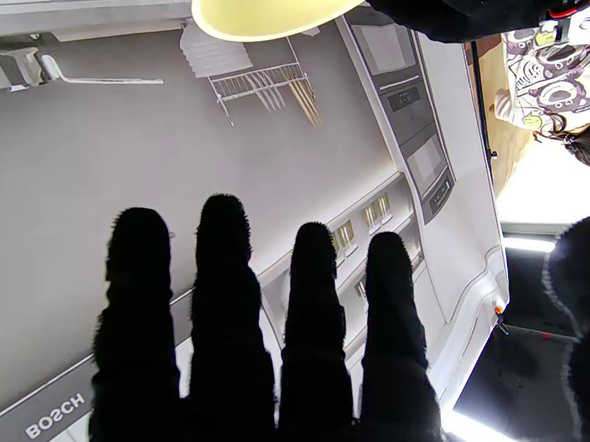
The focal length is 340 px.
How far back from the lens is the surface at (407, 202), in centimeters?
I'd estimate 86.3 cm.

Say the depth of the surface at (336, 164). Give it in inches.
Depth: 26.5 in.

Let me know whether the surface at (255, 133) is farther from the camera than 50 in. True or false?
false

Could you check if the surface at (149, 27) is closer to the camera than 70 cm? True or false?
true

